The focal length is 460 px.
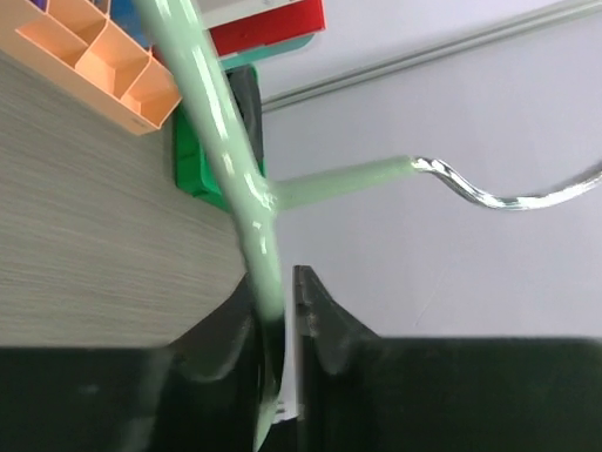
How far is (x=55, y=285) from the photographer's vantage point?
0.521m

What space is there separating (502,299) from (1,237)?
0.814 m

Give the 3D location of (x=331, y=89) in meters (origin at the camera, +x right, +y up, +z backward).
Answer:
(0.075, 0.337, -1.137)

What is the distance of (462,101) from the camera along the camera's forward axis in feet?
3.313

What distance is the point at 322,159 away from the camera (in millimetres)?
1110

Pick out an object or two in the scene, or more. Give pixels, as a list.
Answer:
- wire hook (500, 202)

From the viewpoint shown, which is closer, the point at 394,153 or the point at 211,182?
the point at 211,182

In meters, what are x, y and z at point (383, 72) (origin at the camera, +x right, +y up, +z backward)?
(0.194, 0.365, -1.088)

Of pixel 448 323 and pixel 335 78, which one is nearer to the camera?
pixel 448 323

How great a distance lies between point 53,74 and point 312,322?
1.953 ft

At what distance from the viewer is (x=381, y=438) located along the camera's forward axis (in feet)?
0.122

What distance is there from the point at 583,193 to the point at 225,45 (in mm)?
705

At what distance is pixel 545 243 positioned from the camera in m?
0.873

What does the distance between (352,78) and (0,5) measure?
797 millimetres

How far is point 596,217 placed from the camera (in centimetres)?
85.1

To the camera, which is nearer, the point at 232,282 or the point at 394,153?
the point at 232,282

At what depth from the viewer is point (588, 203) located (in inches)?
33.92

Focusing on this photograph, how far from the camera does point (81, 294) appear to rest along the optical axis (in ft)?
1.817
